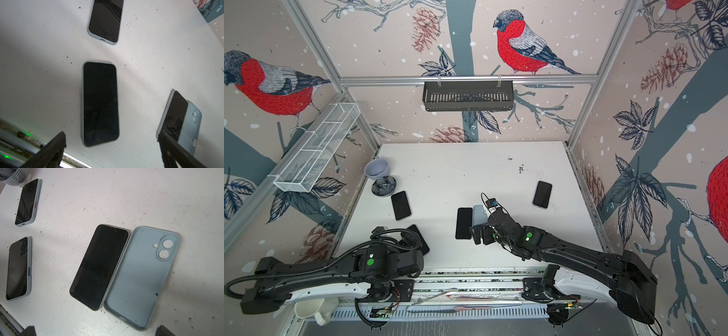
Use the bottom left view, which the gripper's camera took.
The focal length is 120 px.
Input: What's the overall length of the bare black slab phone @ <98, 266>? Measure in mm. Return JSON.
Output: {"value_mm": 147}
